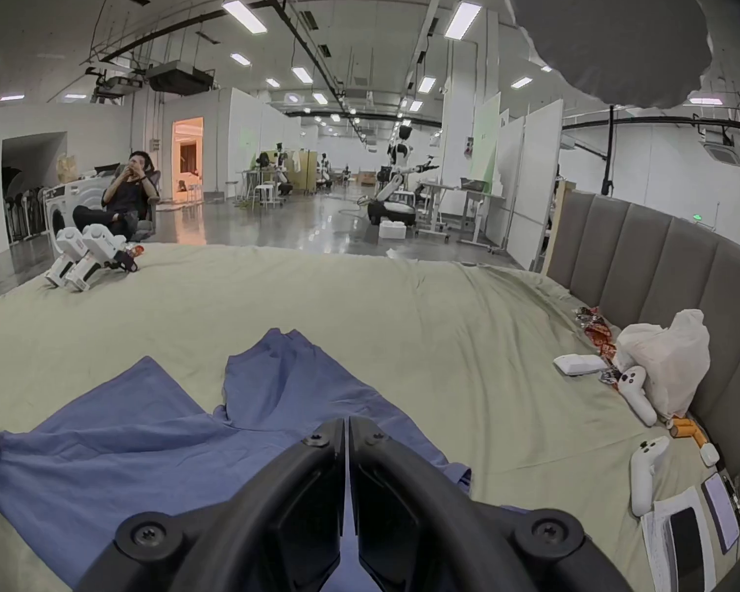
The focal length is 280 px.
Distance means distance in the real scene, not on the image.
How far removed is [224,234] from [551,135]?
3841 millimetres

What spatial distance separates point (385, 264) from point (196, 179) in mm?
7223

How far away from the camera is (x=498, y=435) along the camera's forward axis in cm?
30.7

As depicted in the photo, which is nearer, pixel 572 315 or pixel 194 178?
pixel 572 315

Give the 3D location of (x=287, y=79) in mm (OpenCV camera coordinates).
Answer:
(-2000, -5515, 5484)

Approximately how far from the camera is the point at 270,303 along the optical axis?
573mm

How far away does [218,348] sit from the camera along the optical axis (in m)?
0.407

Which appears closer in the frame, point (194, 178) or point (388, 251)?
point (388, 251)

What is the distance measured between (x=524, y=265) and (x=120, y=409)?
3.092m

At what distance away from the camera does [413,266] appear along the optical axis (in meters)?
0.881

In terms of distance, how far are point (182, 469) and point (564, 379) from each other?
581 millimetres

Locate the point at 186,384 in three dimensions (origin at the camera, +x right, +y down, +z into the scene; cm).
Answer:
(-25.6, 12.4, 32.1)

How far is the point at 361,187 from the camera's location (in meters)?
6.227

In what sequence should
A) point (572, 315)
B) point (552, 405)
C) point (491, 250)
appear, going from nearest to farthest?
point (552, 405) → point (572, 315) → point (491, 250)

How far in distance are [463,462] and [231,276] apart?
0.679 meters

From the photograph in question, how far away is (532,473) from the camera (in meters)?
0.251

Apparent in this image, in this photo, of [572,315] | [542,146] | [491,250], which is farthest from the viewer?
[491,250]

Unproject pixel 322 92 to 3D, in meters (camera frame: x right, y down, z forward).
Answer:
(-1.143, -5.229, 5.851)

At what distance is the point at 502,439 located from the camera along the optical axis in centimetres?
30.1

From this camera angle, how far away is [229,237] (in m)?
3.055

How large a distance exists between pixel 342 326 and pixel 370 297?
0.147 m

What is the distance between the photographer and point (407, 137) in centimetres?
366.1

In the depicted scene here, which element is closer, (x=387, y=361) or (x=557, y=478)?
(x=557, y=478)
